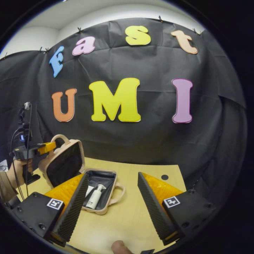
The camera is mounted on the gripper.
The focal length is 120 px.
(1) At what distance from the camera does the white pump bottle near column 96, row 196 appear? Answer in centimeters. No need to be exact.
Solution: 47 cm
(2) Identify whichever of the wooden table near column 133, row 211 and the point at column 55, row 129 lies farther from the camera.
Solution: the point at column 55, row 129
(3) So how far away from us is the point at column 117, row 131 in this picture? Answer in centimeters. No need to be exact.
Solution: 81 cm
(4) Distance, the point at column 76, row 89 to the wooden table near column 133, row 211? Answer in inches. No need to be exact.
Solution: 39 in
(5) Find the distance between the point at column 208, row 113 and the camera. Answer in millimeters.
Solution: 659 mm
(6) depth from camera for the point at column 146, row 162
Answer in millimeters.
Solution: 840 mm
